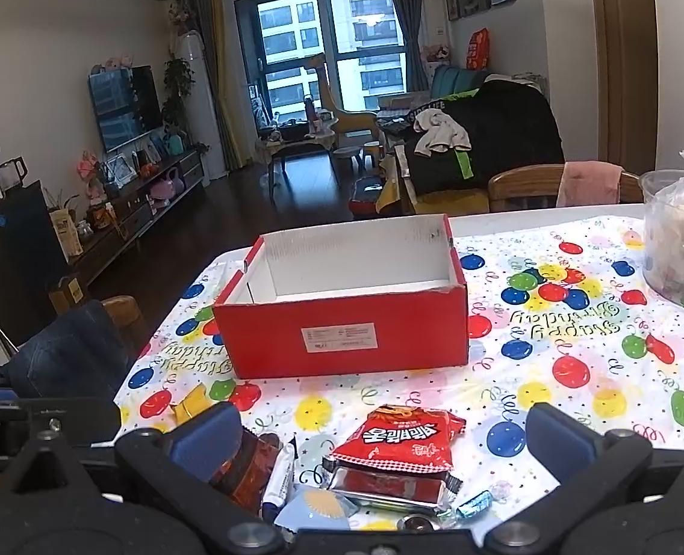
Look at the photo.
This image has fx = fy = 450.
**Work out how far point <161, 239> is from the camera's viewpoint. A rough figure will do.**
347 centimetres

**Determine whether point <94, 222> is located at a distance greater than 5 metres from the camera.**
nope

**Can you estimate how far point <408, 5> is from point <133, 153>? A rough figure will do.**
323 centimetres

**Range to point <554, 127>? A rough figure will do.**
205 centimetres

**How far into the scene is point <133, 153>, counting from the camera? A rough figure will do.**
373 centimetres

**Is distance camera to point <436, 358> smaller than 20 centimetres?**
nope

